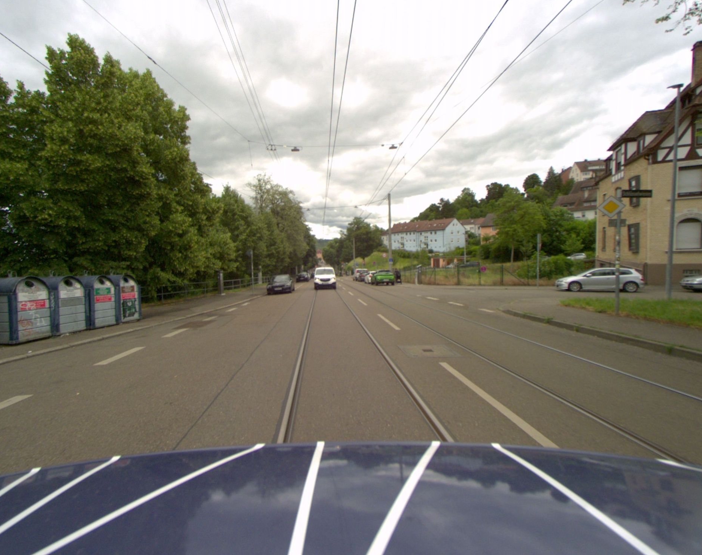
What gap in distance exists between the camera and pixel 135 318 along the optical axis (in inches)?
454

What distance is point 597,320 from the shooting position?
9.73 m

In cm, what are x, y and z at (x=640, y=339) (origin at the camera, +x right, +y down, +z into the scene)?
(583, 126, 756)

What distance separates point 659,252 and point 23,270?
3340 centimetres

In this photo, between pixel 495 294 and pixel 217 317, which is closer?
pixel 217 317

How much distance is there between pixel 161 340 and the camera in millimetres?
9023

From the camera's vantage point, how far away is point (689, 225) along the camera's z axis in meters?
22.7

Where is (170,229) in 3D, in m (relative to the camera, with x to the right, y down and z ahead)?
(-9.15, -2.39, 16.29)

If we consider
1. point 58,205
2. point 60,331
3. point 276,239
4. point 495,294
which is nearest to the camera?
point 60,331

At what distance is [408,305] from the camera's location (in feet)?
52.0

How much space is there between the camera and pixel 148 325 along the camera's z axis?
11.4m

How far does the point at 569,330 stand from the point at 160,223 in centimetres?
1950

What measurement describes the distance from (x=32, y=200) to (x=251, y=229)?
18.1 meters

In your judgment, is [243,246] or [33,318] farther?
[243,246]

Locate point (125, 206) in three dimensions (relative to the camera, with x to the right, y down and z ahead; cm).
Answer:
(-986, -307, 1390)

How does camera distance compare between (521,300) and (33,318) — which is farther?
(521,300)

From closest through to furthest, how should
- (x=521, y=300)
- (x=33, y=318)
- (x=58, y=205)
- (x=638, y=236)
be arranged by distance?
(x=33, y=318) → (x=58, y=205) → (x=521, y=300) → (x=638, y=236)

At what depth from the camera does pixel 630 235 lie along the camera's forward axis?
85.1 ft

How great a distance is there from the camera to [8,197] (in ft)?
41.3

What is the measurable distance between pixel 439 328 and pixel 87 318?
34.1 feet

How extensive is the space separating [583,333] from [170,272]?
17.1 metres

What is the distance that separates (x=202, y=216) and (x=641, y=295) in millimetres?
25491

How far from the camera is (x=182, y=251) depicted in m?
17.6
